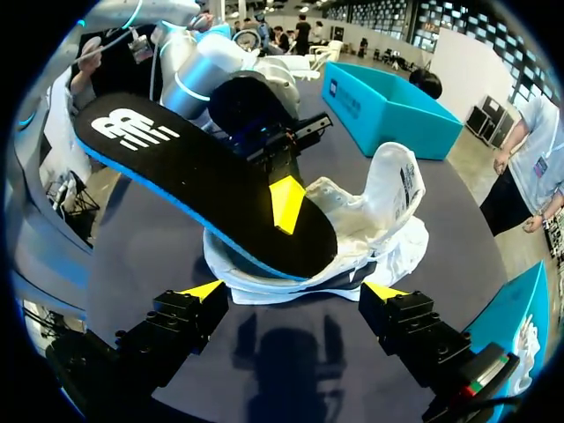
Subtracting the depth of pixel <293, 276> from that of pixel <245, 305> gives 88 mm.
Between pixel <341, 61> and the insole at <193, 172>, the one that comes first in depth is the insole at <193, 172>.
The straight-line distance between the insole at <193, 172> and pixel <245, 285> is 110 mm.
Pixel <166, 286> lies at a distance from pixel <204, 262> of about 75 mm.
